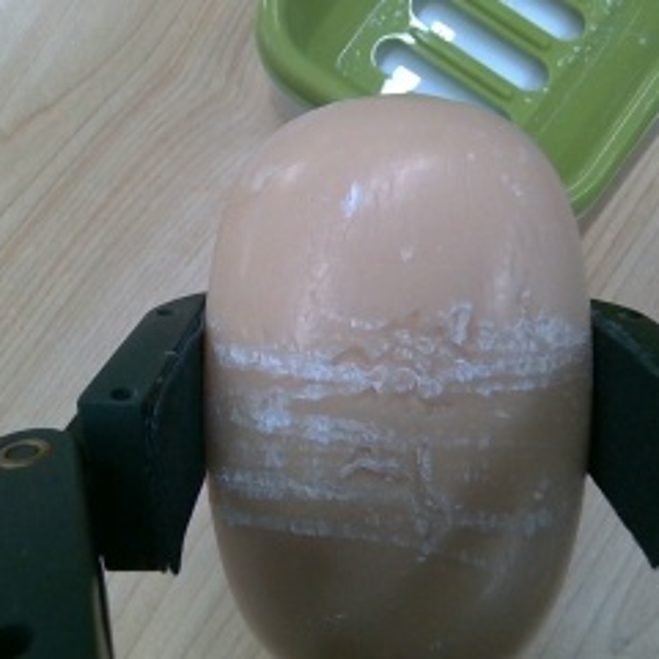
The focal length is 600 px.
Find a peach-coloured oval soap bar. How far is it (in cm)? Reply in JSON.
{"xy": [399, 350], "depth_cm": 7.1}
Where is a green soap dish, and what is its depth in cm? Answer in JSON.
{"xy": [577, 64], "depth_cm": 15.9}
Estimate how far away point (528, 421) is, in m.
0.07
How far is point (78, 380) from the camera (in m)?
0.17
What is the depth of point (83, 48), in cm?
17.9
